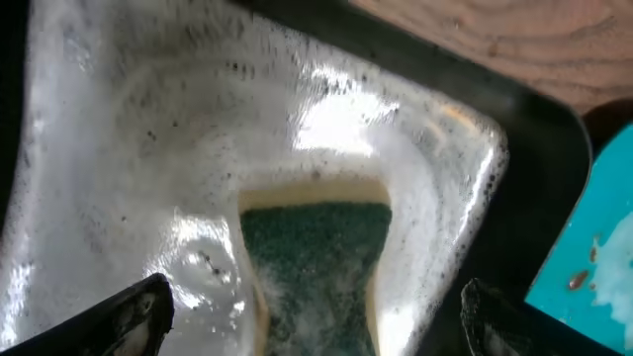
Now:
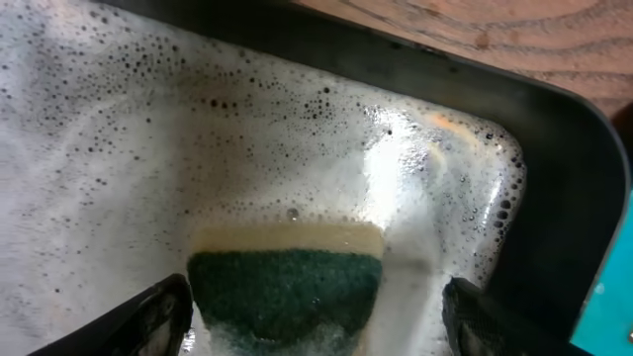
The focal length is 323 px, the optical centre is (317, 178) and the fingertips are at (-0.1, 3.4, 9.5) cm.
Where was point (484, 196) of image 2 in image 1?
[476, 169]
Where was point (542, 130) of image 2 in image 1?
[526, 128]
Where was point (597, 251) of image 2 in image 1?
[560, 222]
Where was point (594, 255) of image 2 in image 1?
[558, 224]
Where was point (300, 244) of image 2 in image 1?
[328, 198]
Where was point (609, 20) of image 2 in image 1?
[586, 44]
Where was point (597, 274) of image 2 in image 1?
[558, 238]
